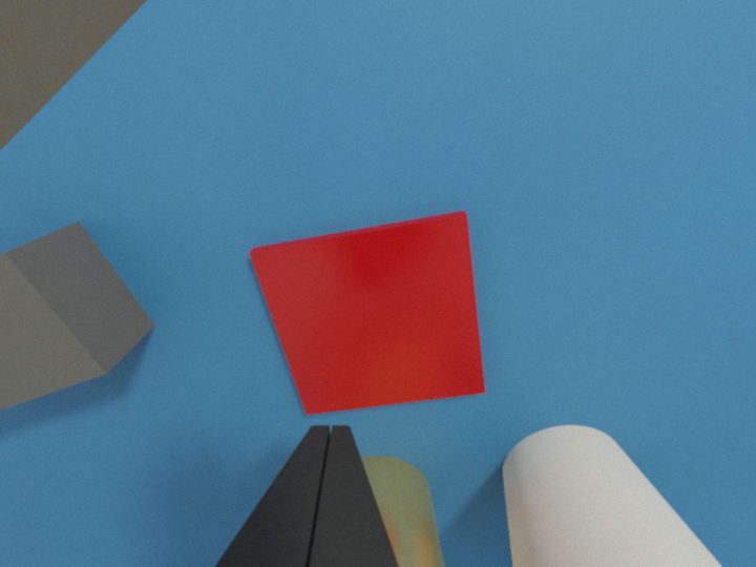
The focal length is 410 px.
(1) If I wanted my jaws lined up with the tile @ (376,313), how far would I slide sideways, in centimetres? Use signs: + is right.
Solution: 1.2
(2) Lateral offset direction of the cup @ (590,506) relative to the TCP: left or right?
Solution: right
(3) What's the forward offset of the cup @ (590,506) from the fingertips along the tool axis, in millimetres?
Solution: 6
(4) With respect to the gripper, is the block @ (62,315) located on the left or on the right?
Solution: left
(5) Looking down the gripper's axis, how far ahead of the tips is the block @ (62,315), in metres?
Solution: 0.026
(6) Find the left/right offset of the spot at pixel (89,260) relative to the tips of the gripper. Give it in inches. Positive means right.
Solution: -3.3
